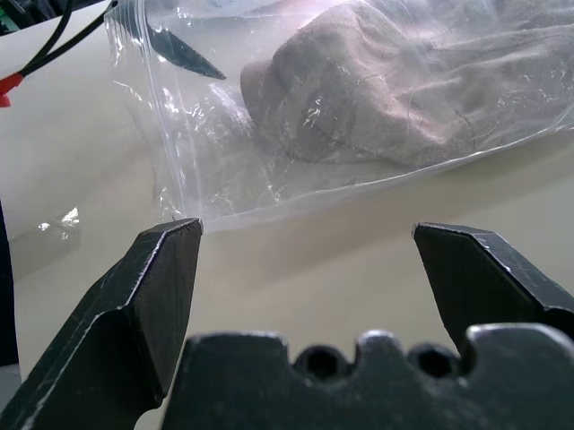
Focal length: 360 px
**Question:** From this vantage point, how far off is the surface at (447, 282) in inches?
**Answer:** 3.3

**Question:** 4 inches: is the surface at (125, 352) farther than that from the camera? Yes or no?
**Answer:** no

**Question:** Is distance camera to the surface at (477, 150) smaller than 10 inches? Yes or no?
**Answer:** yes

**Question:** The surface at (246, 92) is how far from the camera in inches?
**Answer:** 8.8

**Question:** Is the surface at (328, 131) more than 6 inches from where the picture was taken? Yes or no?
**Answer:** yes

